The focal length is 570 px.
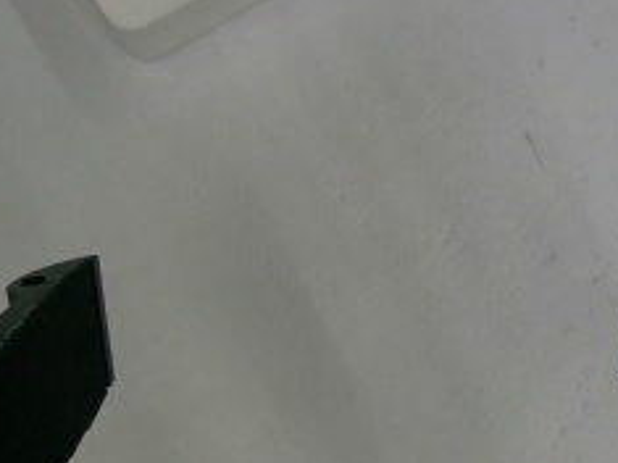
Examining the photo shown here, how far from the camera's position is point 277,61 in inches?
7.75

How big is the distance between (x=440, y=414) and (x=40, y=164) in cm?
16.5

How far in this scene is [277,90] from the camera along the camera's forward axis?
0.197 meters

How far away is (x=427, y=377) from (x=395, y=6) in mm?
132

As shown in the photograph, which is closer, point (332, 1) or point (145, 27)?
point (145, 27)

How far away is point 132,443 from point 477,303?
132 mm

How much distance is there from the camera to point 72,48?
0.189 m

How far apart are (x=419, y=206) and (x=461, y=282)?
0.032m

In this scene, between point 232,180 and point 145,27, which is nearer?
point 145,27

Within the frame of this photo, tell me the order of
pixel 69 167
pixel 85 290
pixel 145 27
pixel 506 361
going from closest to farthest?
1. pixel 85 290
2. pixel 145 27
3. pixel 69 167
4. pixel 506 361

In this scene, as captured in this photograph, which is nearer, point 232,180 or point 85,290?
point 85,290

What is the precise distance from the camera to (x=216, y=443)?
0.199 m

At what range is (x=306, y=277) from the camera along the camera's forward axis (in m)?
0.200

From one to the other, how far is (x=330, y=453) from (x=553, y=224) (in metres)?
0.117

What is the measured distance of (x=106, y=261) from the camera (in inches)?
7.58

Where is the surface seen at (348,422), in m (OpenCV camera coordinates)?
(0.014, 0.069, 0.204)

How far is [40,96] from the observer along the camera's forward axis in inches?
7.41

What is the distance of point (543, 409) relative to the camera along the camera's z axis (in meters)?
0.212

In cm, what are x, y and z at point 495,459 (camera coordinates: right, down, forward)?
(7.0, 8.5, 21.1)

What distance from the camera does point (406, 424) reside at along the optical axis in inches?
8.12

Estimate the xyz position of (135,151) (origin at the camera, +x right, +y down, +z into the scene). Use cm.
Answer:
(-5.9, -2.7, 19.2)

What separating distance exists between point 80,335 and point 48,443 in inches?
0.68

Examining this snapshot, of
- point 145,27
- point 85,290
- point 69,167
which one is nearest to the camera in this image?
point 85,290
